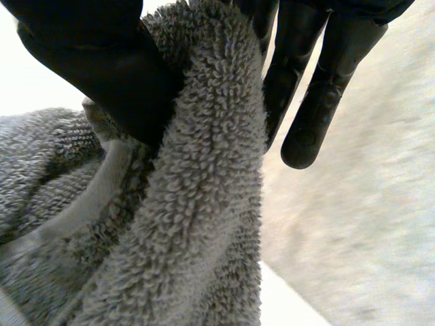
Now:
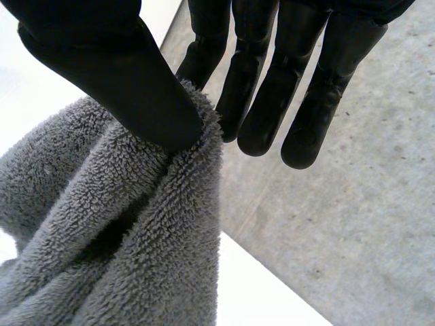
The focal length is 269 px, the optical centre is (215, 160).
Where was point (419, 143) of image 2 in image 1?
out of view
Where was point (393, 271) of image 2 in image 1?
out of view
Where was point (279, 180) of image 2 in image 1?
[323, 195]
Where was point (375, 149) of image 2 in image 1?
out of view
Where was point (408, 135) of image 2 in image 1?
out of view
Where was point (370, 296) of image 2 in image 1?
out of view
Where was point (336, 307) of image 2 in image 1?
out of view
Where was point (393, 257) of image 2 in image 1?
out of view
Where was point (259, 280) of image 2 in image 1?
[298, 317]
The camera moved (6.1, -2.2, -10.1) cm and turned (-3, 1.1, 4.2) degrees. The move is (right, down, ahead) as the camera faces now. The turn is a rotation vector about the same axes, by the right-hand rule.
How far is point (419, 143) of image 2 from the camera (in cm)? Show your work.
In image 1: out of view, so can't triangulate
Depth ≈ 53.9 cm
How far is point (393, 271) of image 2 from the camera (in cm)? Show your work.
In image 1: out of view, so can't triangulate
Depth ≈ 54.6 cm
